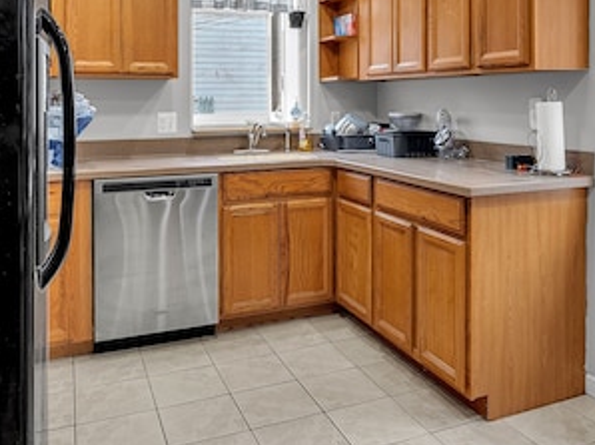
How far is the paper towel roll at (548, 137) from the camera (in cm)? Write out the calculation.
Endpoints: (548, 100), (550, 174)
Real span ≈ 32.4 cm
Span in pixels = √((550 − 548)² + (174 − 100)²) = 74 px
Focal length ≈ 590 px
Distance = focal length × real span ÷ span in pixels = 590 × 32.4 ÷ 74 = 258.3 cm
